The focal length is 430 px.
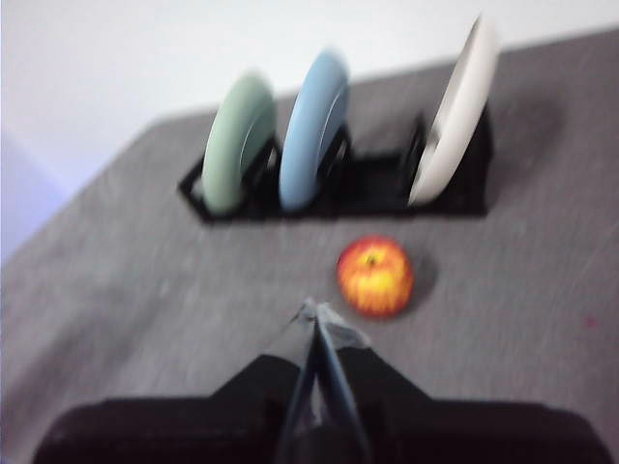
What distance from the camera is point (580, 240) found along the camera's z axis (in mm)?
403

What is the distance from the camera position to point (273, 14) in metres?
0.811

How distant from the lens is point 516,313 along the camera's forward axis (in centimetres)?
37.6

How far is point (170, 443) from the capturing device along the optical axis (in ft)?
0.173

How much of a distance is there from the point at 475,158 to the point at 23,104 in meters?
1.252

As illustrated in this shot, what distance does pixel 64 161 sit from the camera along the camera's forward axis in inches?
52.35

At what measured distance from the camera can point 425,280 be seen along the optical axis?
436mm

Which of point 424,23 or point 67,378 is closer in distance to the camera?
point 67,378

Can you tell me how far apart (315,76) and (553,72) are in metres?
0.377

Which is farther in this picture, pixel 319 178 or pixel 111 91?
pixel 111 91

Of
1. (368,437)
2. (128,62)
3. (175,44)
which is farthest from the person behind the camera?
(128,62)

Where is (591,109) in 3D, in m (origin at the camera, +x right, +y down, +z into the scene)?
(0.327, -0.144, 0.523)

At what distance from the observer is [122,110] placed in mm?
1119

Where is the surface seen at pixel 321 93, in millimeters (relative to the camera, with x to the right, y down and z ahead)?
(4, -138, 439)

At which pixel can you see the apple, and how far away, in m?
[374, 276], 0.379 m

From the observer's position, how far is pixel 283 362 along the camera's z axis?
0.305 feet

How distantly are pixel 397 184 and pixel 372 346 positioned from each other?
23.0 centimetres

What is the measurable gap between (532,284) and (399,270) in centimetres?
11.9
